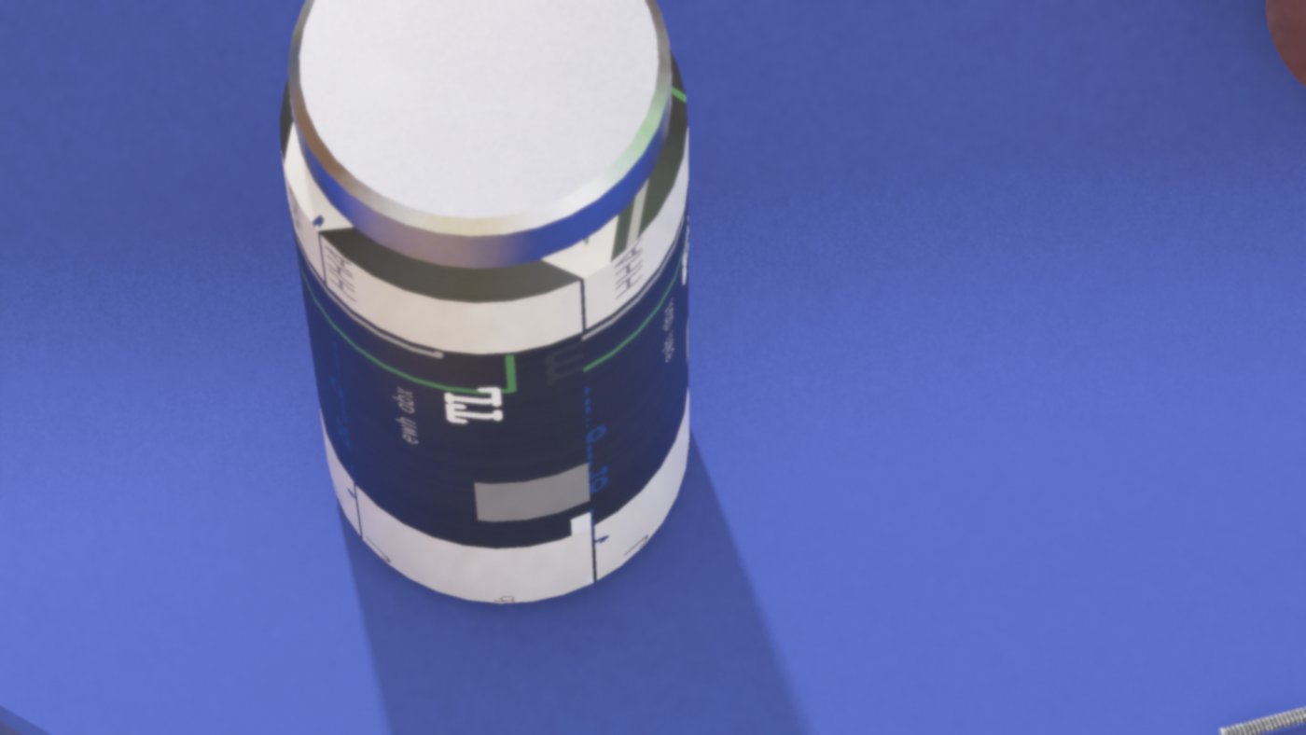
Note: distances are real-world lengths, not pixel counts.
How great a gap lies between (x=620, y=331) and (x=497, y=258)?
0.136 ft

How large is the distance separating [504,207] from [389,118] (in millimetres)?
24

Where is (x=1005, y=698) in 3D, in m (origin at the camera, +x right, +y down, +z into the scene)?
(0.062, 0.058, 0.913)

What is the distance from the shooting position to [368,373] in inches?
33.40

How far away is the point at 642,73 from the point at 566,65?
0.01 metres

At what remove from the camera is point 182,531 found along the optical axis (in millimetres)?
929

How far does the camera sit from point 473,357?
2.714 ft

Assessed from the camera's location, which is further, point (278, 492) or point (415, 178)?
point (278, 492)

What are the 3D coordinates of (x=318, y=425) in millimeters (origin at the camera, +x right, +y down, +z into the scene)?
(-61, 11, 938)

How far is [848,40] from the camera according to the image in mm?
972

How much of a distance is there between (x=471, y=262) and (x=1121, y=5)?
21.4 centimetres

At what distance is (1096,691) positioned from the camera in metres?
0.91

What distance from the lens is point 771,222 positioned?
95.5 centimetres

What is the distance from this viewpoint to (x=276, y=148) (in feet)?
3.16

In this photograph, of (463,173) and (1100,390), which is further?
(1100,390)

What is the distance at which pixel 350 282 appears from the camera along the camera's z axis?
82.0 cm

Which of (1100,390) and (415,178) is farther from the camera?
(1100,390)

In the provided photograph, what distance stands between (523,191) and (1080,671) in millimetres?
173

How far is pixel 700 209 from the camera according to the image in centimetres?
95.7

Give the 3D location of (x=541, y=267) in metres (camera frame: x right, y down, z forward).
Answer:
(-0.017, -0.016, 0.809)

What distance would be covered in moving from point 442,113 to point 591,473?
0.318ft
